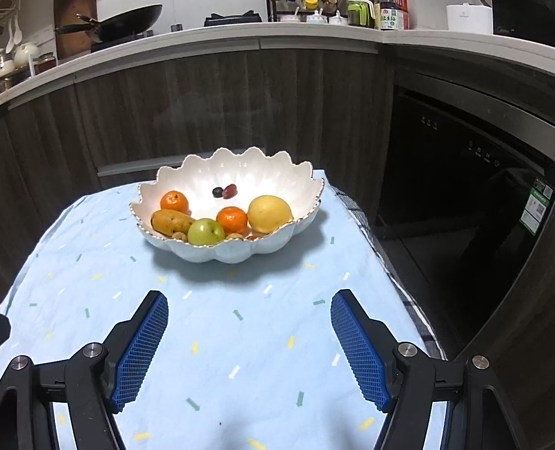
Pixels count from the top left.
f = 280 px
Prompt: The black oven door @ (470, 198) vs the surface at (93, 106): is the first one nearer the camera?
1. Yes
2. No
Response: 1. Yes

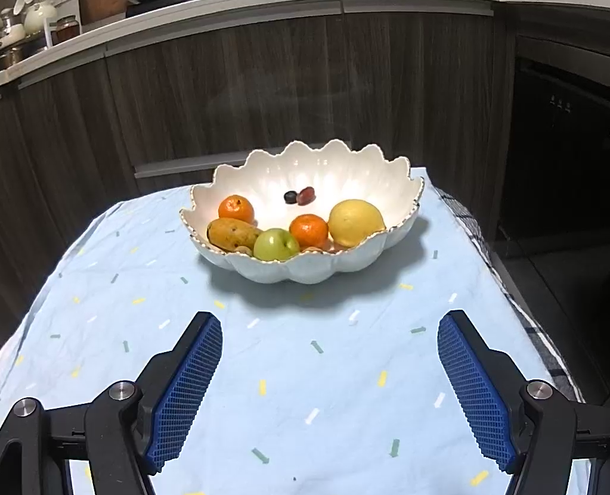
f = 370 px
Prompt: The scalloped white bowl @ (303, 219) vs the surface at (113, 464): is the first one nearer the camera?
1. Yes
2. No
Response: 2. No

